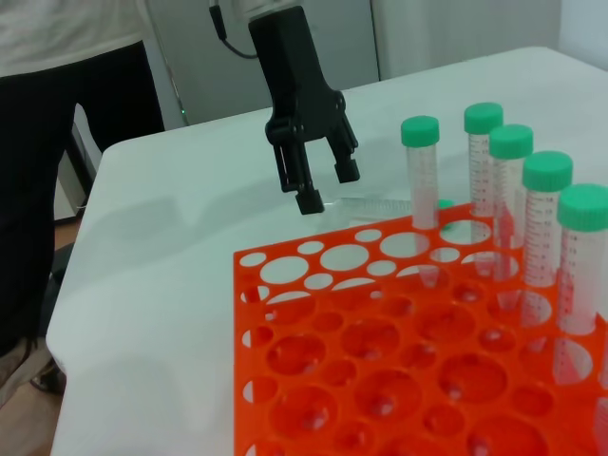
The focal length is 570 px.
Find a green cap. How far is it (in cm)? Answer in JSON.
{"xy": [583, 201], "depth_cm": 23.4}
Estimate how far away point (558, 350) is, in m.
0.271
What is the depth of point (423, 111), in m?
0.670
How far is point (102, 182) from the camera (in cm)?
64.8
